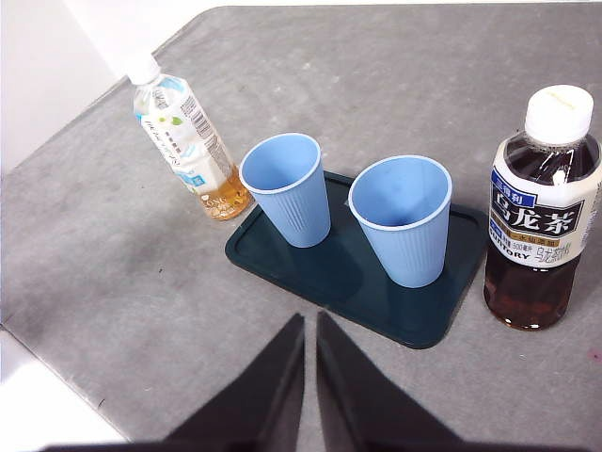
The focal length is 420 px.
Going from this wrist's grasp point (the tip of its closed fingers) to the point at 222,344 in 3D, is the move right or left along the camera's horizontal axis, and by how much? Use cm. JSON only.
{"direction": "left", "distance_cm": 8.7}

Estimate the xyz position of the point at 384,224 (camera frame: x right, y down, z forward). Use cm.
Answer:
(7.4, 0.0, 41.2)

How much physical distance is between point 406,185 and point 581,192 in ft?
0.55

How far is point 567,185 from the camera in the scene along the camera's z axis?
0.23 m

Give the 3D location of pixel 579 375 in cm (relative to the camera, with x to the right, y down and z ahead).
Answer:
(20.7, 11.5, 32.4)

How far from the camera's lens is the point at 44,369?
0.47m

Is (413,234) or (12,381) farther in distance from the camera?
(12,381)

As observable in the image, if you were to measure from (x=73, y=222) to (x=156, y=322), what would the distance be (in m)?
0.26

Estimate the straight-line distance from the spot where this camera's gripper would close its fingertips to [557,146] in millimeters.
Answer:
183

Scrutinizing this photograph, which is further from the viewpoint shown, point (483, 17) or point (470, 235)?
point (483, 17)

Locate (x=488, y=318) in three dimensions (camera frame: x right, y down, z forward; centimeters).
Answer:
(15.6, 8.2, 37.0)

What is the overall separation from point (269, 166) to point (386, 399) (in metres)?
0.38

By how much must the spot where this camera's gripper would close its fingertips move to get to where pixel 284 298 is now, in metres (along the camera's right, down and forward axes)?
(-0.026, 0.047, 0.315)

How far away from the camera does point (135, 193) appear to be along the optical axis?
624 millimetres

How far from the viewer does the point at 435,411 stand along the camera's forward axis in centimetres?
33.6

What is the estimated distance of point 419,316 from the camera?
0.38m

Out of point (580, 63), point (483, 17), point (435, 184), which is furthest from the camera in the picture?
point (483, 17)

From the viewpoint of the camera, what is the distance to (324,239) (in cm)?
46.9

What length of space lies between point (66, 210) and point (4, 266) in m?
0.11

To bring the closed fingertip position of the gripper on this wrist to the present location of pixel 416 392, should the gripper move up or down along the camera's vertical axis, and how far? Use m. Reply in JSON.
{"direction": "down", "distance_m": 0.108}

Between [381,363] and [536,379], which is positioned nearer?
[536,379]

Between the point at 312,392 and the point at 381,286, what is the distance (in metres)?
0.12

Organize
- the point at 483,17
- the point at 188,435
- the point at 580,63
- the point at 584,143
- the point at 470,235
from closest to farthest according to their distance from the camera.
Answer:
the point at 188,435
the point at 584,143
the point at 470,235
the point at 580,63
the point at 483,17

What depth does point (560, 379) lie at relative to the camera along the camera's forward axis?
1.070 feet

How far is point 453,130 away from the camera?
0.52 metres

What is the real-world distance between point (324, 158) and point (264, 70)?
0.27 m

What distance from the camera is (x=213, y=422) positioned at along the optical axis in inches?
2.79
